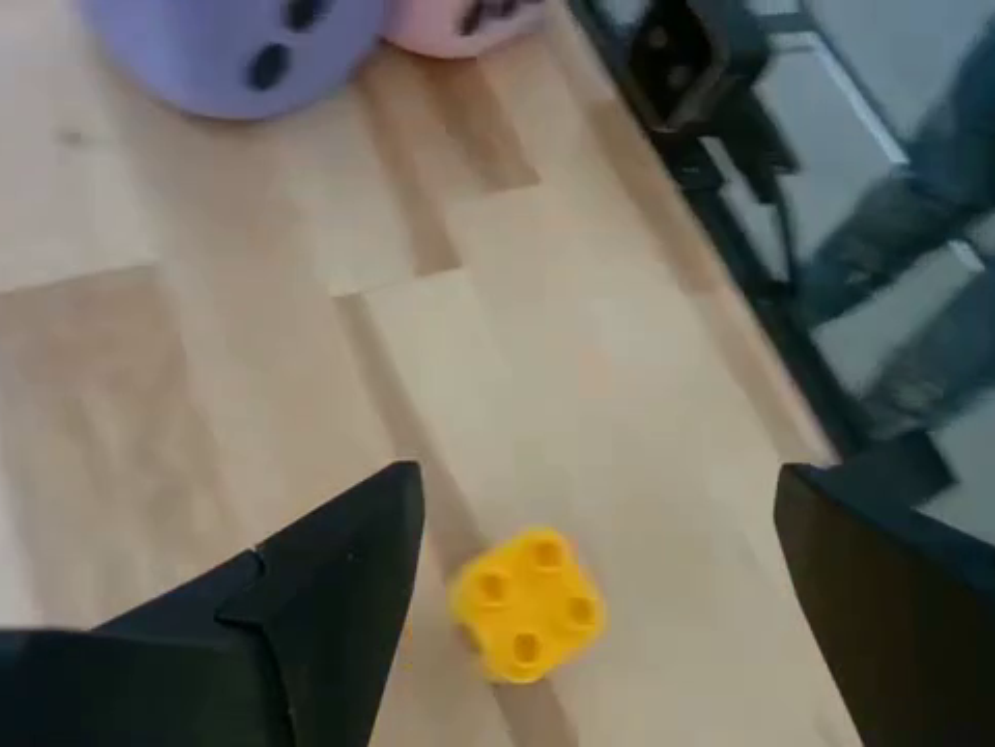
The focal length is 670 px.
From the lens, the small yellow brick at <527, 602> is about 16 cm away.
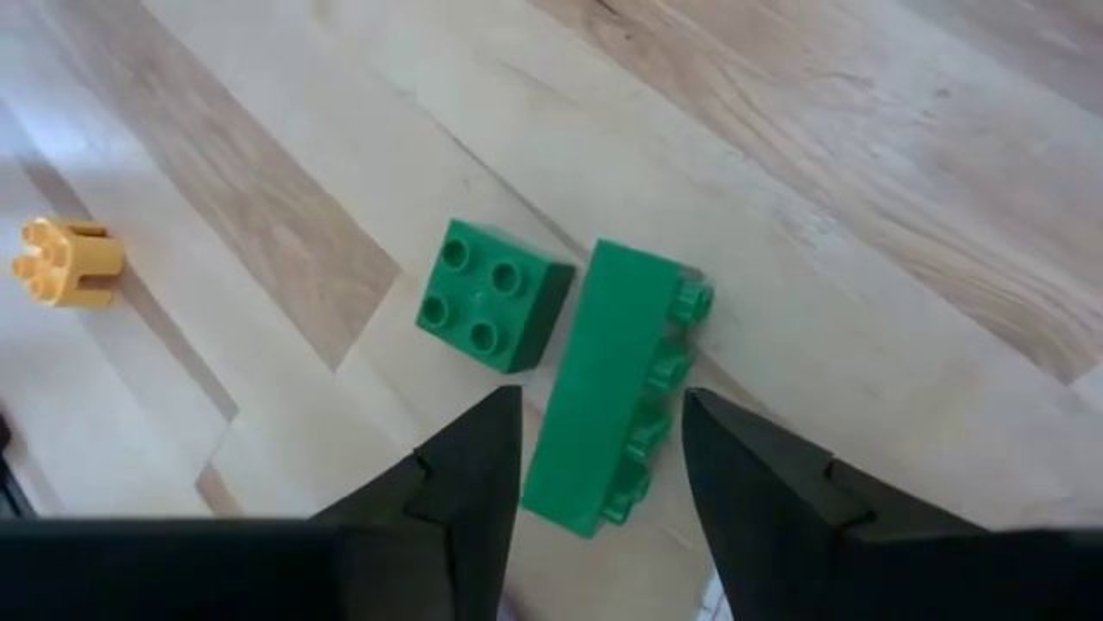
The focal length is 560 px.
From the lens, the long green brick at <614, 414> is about 12 cm away.
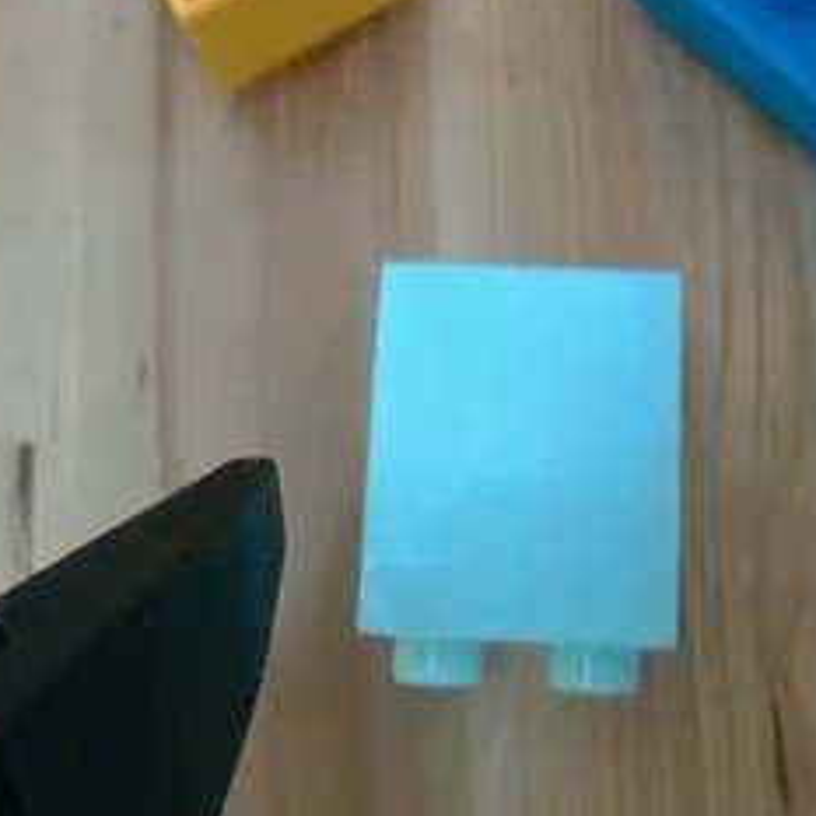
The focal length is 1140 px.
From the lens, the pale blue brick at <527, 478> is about 12 cm away.
